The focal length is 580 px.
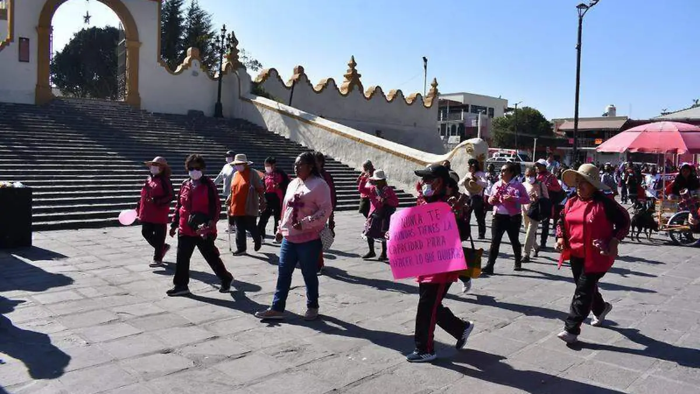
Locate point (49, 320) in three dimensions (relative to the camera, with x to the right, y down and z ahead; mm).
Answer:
(-2665, 1093, 5145)

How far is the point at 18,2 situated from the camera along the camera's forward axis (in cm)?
2034

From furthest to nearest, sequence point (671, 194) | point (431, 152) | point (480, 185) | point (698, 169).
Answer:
point (431, 152) > point (698, 169) > point (671, 194) > point (480, 185)

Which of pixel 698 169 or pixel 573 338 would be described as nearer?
pixel 573 338

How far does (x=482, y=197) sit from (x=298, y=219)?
5.95 m

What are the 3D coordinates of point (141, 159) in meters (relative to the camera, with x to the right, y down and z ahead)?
(-5.60, -1.02, 15.55)

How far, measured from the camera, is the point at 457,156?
16.0 m

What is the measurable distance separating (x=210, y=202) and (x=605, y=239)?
3.85m

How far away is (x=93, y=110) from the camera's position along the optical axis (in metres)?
20.4

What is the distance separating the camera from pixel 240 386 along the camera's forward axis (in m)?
3.87

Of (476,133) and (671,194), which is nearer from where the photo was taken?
(671,194)

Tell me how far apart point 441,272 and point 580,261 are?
149 centimetres

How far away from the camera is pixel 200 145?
18297 mm

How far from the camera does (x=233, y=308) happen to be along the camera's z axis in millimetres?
5750

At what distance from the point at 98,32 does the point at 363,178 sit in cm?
3998

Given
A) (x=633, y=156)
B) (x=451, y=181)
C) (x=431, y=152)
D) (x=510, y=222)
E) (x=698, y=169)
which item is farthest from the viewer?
(x=633, y=156)

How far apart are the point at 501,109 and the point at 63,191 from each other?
227 ft

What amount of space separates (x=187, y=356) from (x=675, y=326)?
14.6 ft

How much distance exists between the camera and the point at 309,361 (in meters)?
4.36

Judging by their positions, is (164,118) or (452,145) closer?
(164,118)

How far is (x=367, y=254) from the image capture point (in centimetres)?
878

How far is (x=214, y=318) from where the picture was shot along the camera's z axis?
539cm

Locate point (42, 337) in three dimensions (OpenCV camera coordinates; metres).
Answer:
(-2.49, 1.14, 4.70)
